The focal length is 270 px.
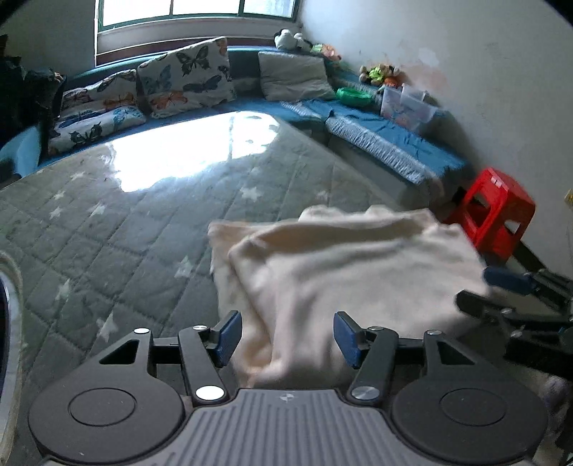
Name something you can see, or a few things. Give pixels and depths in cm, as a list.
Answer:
- cream garment (343, 272): 21.4 cm
- red plastic stool (491, 212): 100.4 cm
- grey star-quilted mattress (125, 222): 25.5 cm

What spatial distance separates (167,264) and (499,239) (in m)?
1.537

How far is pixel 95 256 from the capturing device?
0.717 ft

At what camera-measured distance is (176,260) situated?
0.755 ft

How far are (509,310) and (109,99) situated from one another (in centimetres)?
180.9

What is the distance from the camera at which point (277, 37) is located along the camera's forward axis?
1.691m

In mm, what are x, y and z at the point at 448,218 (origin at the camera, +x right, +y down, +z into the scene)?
(947, -201, 1353)

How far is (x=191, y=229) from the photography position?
10.28 inches

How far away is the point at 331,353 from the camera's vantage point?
16.1 cm

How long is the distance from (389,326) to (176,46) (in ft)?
7.648

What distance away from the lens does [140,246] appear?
23.6 cm

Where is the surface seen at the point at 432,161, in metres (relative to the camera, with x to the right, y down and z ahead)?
(0.808, -0.512, 1.269)

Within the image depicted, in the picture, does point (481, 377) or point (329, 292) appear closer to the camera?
point (481, 377)

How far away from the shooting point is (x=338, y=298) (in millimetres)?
194

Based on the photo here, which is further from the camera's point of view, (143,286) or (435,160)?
(435,160)

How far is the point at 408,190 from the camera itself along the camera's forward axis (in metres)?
1.247

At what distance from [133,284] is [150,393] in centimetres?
17.8

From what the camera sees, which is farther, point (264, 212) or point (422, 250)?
point (264, 212)
